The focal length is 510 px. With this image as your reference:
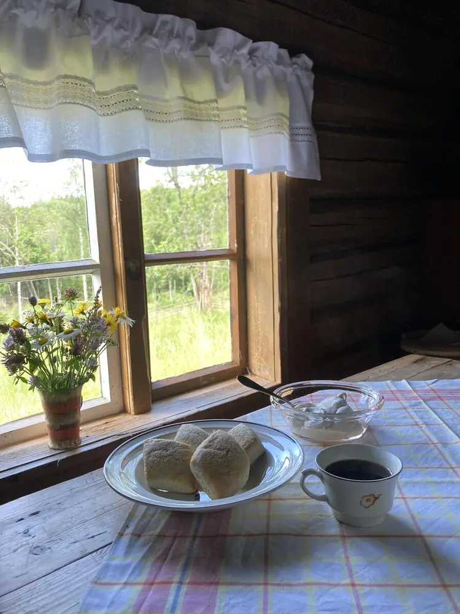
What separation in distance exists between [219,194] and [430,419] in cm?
112

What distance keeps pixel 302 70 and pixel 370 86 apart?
493 millimetres

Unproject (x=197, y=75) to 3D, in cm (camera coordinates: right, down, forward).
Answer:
(-9, -65, 143)

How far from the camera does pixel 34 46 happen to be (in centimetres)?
116

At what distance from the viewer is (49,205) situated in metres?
1.43

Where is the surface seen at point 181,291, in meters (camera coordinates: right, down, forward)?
(-0.17, -0.05, 1.75)

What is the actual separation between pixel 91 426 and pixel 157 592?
99cm

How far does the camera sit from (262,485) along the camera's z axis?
686mm

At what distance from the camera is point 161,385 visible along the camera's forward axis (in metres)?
1.70

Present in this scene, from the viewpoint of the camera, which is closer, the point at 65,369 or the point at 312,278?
the point at 65,369

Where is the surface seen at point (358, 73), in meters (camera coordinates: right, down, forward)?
(0.50, -0.91, 1.97)

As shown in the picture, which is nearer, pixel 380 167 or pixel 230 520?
pixel 230 520

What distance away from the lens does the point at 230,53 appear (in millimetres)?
1481

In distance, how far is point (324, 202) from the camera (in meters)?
1.94

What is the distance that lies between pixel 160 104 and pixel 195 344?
83cm

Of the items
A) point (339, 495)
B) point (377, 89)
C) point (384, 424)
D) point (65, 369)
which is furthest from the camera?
point (377, 89)

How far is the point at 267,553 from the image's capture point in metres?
0.61

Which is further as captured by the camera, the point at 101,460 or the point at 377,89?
the point at 377,89

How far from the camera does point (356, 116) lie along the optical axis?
199 centimetres

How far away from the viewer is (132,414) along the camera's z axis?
157cm

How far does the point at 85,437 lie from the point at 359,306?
49.5 inches

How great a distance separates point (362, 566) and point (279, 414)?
1.51 ft

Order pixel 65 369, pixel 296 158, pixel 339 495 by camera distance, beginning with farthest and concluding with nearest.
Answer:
pixel 296 158, pixel 65 369, pixel 339 495
